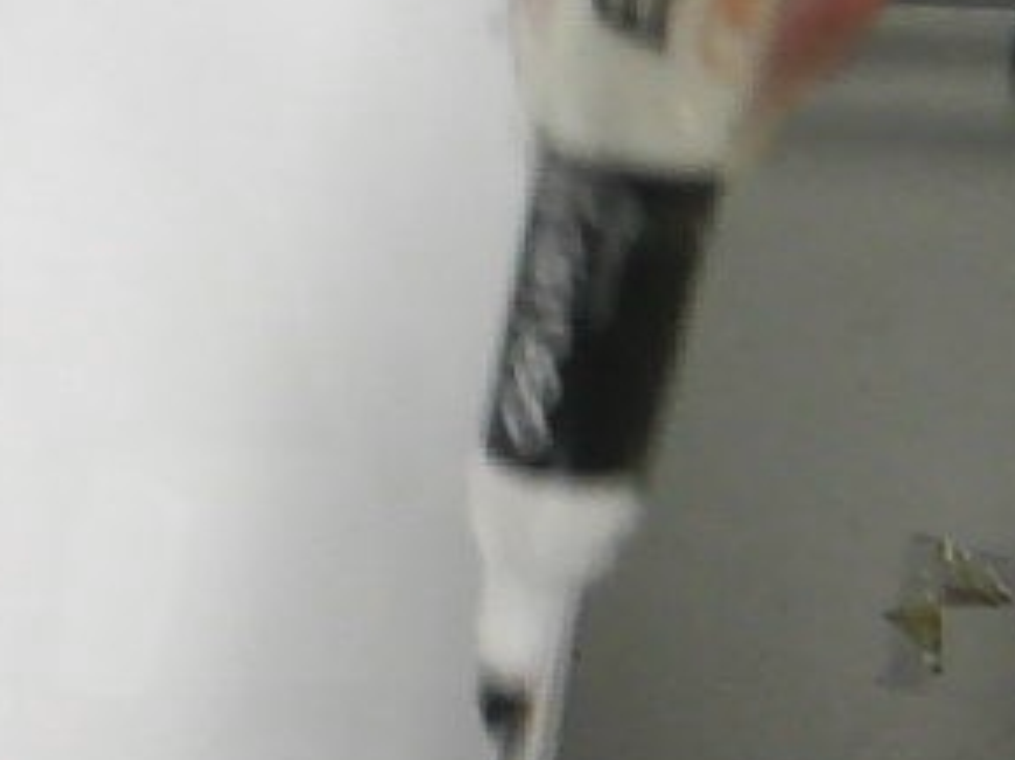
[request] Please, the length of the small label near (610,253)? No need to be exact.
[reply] 1 inch.
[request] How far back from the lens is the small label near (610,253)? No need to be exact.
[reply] 5 inches.
